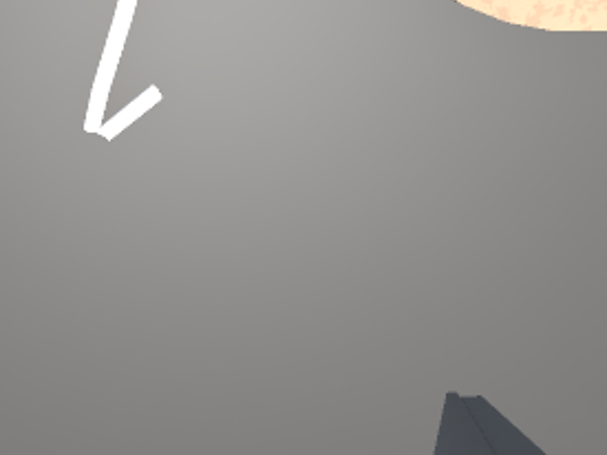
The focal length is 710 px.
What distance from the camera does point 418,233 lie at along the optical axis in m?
0.158

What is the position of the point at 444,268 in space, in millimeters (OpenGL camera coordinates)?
(29, -9, -162)

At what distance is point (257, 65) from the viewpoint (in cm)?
13.6

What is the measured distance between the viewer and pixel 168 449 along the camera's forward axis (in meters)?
0.174

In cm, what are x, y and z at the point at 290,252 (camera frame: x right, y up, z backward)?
(-0.3, -0.5, -15.5)

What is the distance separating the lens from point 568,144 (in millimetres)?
154

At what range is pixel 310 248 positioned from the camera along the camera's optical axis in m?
0.155

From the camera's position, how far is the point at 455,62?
0.468ft

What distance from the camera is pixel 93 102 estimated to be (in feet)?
0.429

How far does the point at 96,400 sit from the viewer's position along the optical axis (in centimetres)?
16.4

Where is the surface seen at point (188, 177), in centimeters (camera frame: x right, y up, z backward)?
(-2.3, 1.0, -14.4)

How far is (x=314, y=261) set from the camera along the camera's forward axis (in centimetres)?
15.7
